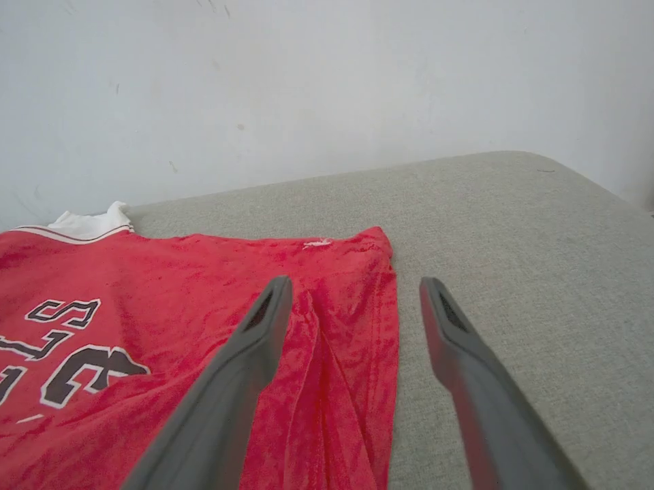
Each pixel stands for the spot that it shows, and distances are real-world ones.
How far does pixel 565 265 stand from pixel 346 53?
0.422 meters

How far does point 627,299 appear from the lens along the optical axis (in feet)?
0.728

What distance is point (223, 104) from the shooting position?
1.736 ft

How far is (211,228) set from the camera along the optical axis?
0.362 meters

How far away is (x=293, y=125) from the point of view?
557mm

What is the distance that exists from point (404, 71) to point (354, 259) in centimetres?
39.8

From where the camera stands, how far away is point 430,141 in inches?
23.30

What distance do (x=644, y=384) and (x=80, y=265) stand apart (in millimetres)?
436

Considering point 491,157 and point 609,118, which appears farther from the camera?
point 609,118

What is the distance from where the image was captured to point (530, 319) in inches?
8.60

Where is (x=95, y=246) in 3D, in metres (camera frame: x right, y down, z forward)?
(-0.222, 0.001, 0.341)

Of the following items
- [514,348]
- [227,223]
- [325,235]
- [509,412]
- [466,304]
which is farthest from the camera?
[227,223]

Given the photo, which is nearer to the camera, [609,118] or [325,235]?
[325,235]

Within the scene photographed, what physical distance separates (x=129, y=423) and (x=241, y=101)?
473 mm

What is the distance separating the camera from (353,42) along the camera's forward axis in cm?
49.0

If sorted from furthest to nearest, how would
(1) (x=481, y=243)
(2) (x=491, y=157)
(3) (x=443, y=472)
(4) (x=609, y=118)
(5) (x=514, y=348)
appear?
(4) (x=609, y=118), (2) (x=491, y=157), (1) (x=481, y=243), (5) (x=514, y=348), (3) (x=443, y=472)

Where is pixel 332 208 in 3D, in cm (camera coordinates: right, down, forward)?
(0.6, -3.9, 36.6)

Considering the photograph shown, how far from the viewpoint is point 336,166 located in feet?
1.989

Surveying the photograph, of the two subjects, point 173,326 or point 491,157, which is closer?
point 173,326

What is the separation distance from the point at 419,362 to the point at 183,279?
19.6 centimetres

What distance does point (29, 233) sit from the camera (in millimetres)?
329

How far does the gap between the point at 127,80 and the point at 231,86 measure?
5.63 inches

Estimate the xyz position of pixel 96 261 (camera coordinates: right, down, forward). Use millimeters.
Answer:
(-207, 15, 318)
